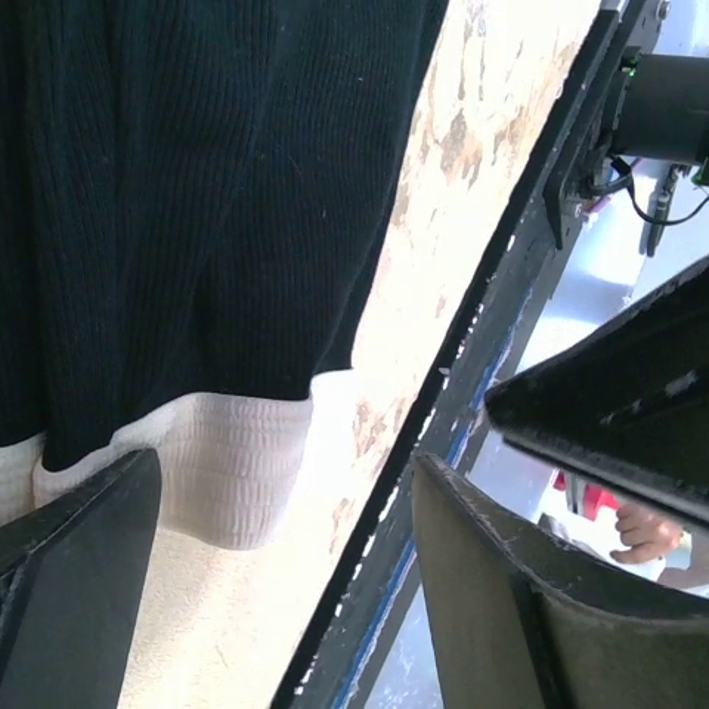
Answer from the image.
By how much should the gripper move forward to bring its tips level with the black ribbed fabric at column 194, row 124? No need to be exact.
3 centimetres
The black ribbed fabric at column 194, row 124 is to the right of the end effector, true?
No
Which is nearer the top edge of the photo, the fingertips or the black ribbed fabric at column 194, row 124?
The black ribbed fabric at column 194, row 124
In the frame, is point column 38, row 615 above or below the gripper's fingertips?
Below
